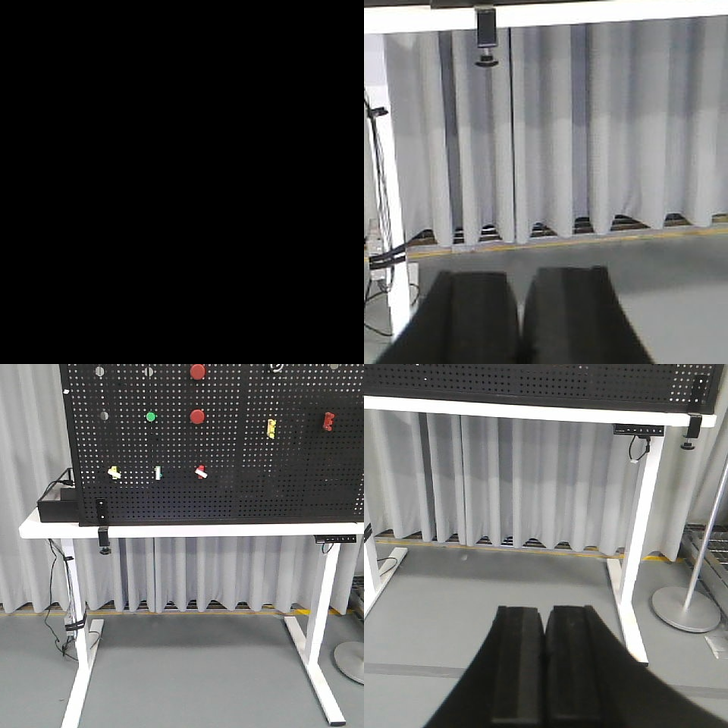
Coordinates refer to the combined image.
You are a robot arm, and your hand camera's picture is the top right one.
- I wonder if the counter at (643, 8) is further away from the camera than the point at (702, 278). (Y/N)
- N
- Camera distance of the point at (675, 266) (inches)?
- 74.5in
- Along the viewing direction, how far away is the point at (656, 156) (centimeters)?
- 191.6cm
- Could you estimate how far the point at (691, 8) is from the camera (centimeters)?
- 101.1cm
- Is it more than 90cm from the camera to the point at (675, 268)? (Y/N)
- Y
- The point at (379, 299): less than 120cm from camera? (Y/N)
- N
